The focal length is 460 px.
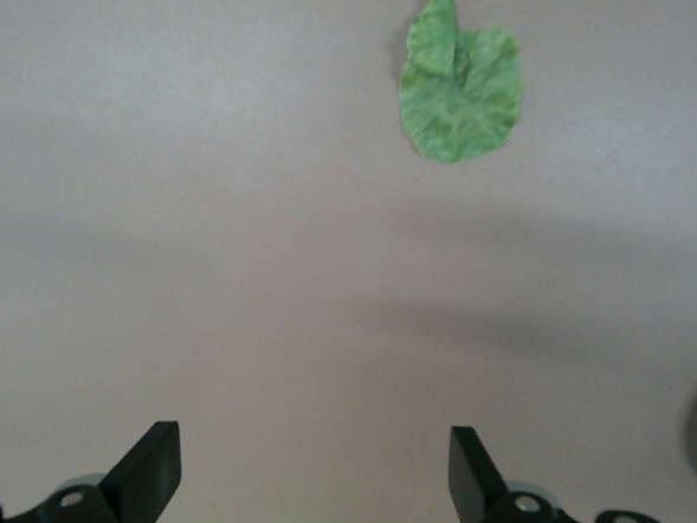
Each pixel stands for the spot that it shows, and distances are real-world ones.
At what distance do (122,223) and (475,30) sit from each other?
1.203 ft

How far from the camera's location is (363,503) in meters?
0.51

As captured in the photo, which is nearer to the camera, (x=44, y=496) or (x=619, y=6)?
(x=619, y=6)

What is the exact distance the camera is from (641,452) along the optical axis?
48.5cm

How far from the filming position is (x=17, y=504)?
0.53 metres

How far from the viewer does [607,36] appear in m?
0.39

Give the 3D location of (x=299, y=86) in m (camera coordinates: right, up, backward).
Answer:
(-0.043, 0.154, -0.408)

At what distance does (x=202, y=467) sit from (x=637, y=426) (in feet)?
1.56

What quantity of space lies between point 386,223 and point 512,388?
21.9 centimetres

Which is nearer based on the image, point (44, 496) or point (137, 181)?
point (137, 181)

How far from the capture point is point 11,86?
1.362 feet

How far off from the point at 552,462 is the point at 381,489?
189 millimetres

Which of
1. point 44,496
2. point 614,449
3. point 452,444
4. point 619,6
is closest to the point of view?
point 452,444

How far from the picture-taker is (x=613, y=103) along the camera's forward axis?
402mm

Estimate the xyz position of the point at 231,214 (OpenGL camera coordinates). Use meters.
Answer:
(-0.112, 0.044, -0.437)

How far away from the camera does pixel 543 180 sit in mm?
420

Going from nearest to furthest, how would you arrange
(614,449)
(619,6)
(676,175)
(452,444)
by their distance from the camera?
(452,444) < (619,6) < (676,175) < (614,449)

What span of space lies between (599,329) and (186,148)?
0.43 m

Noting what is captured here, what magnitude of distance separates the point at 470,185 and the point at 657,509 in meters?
0.42

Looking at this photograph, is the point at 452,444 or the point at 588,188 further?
the point at 588,188

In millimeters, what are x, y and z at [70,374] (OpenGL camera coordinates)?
(-301, -122, -486)

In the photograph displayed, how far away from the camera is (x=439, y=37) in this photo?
0.38 metres

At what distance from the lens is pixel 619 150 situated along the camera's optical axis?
412 millimetres
